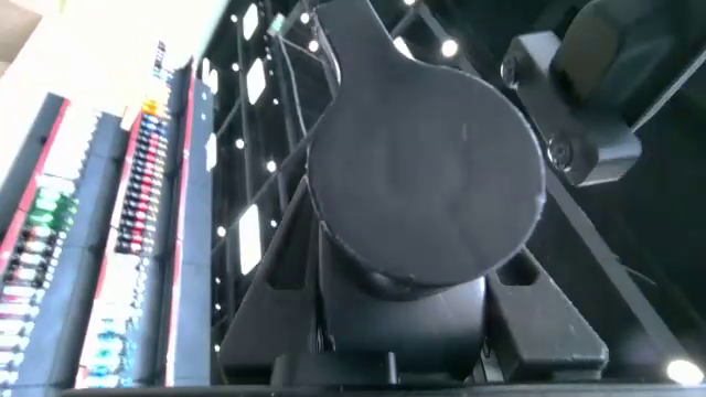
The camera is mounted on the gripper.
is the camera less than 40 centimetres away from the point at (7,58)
no
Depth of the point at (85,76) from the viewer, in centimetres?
85.4 centimetres
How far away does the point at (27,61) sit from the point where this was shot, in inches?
25.6 inches
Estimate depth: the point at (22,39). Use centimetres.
73.8 centimetres
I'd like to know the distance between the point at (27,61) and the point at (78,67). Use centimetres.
19.7 centimetres
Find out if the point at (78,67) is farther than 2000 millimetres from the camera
no
